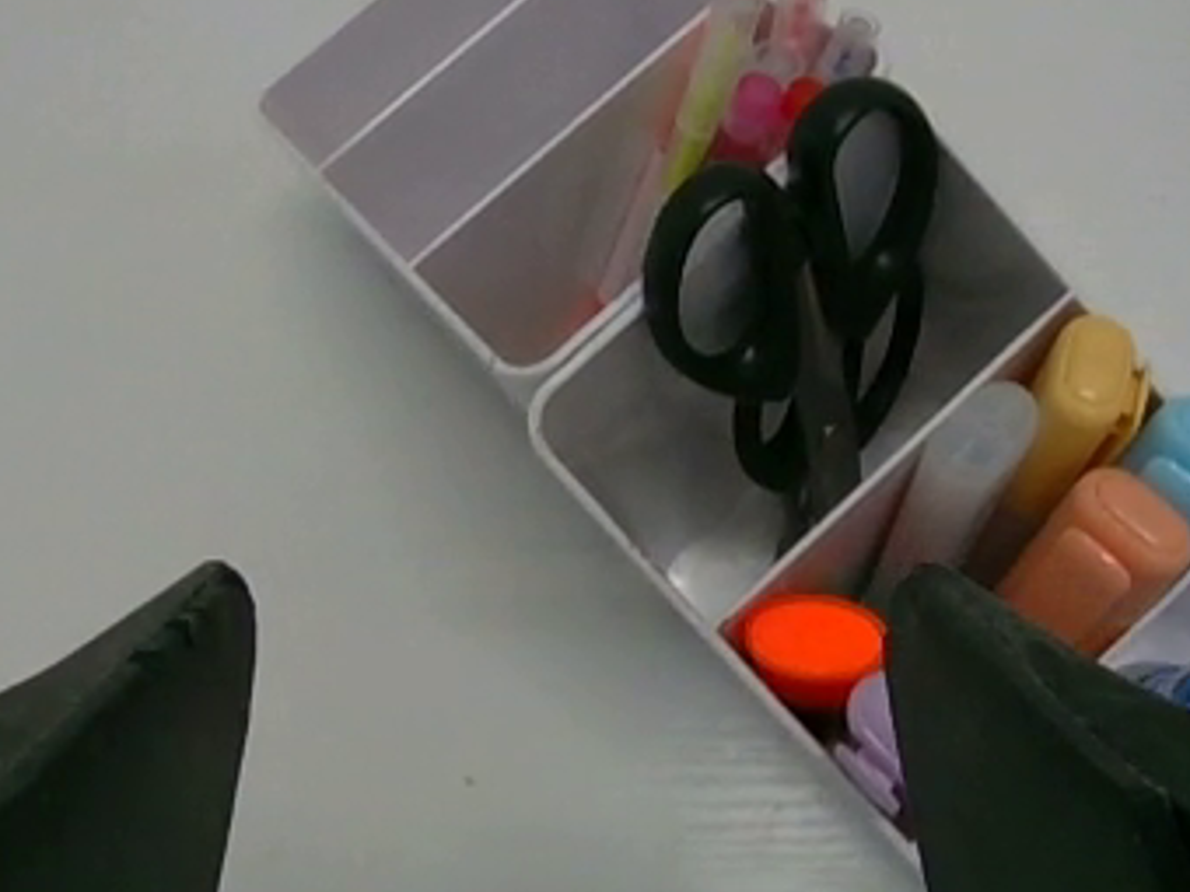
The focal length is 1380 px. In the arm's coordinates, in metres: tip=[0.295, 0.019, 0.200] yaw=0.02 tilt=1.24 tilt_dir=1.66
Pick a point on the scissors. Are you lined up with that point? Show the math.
Scissors: at (831, 267)
Where the gripper would land if it went straight down: (751, 789)
Gap right in the image ≈ 0.031 m
Gap up in the image ≈ 0.081 m
Image right, in the arm's axes = (cos(yaw), sin(yaw)) = (cos(0.02), sin(0.02)) = (1.000, 0.020)
Image up, in the arm's axes = (-sin(yaw), cos(yaw)) = (-0.020, 1.000)
Move = gap right × image right + gap up × image up = 0.031 × (1.000, 0.020) + 0.081 × (-0.020, 1.000) = (0.029, 0.082) m
Target = tip + move = (0.295, 0.019) + (0.029, 0.082) = (0.324, 0.101) m
Distance to move = √(0.029² + 0.082²) = 0.087 m
Lined up (within 0.02 m)? 0.087 ≥ 0.02, so no
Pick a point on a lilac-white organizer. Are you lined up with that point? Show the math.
Lilac-white organizer: at (474, 117)
Where the gripper would land if it went straight down: (751, 789)
Gap right in the image ≈ -0.050 m
Gap up in the image ≈ 0.149 m
Image right, in the arm's axes = (cos(yaw), sin(yaw)) = (cos(0.02), sin(0.02)) = (1.000, 0.020)
Image up, in the arm's axes = (-sin(yaw), cos(yaw)) = (-0.020, 1.000)
Move = gap right × image right + gap up × image up = -0.050 × (1.000, 0.020) + 0.149 × (-0.020, 1.000) = (-0.053, 0.148) m
Target = tip + move = (0.295, 0.019) + (-0.053, 0.148) = (0.242, 0.167) m
Distance to move = √((-0.053)² + 0.148²) = 0.157 m
Lined up (within 0.02 m)? 0.157 ≥ 0.02, so no
